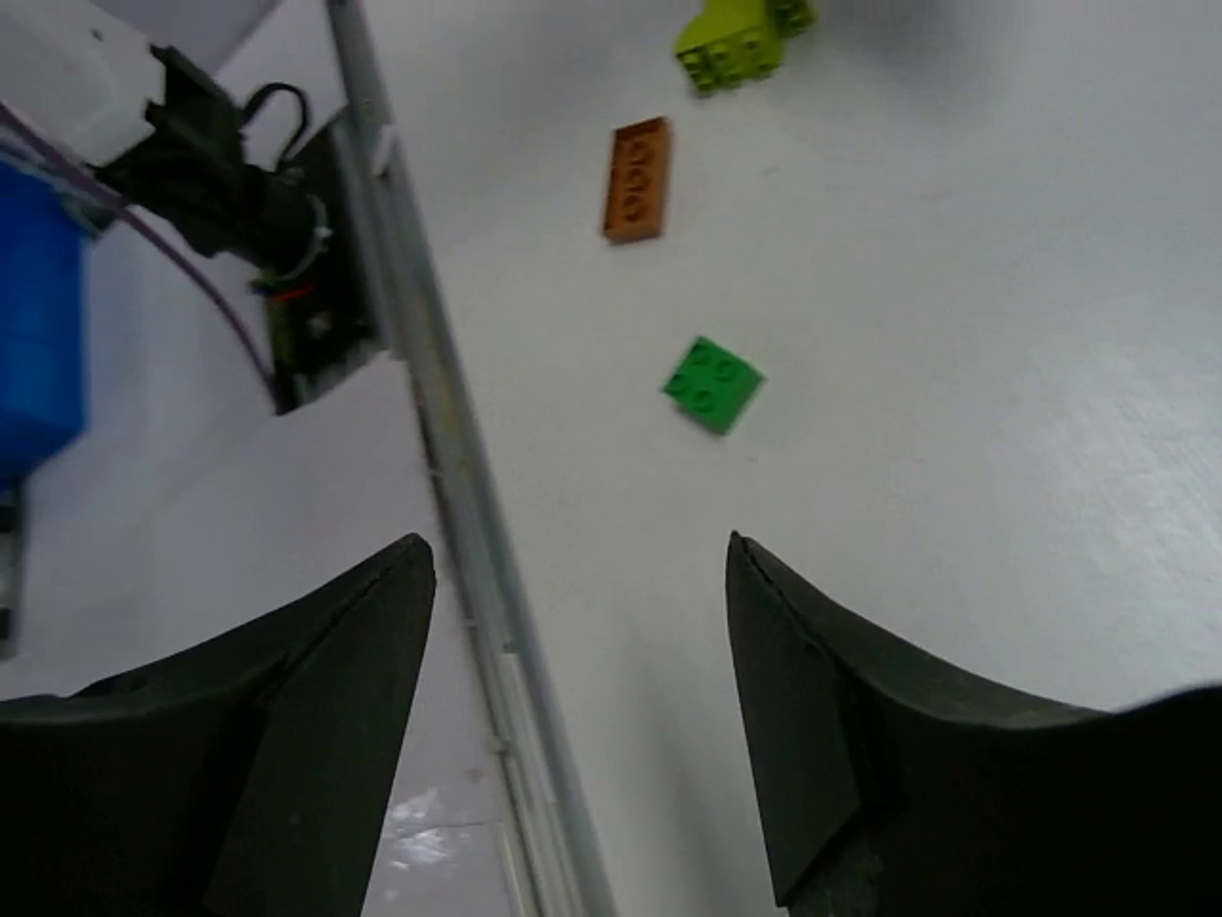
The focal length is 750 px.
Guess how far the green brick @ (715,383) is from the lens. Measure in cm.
around 33.3 centimetres

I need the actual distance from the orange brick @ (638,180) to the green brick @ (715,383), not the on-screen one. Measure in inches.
around 5.3 inches

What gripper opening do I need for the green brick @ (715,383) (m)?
around 0.035 metres

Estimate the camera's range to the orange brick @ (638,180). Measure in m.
around 0.397 metres

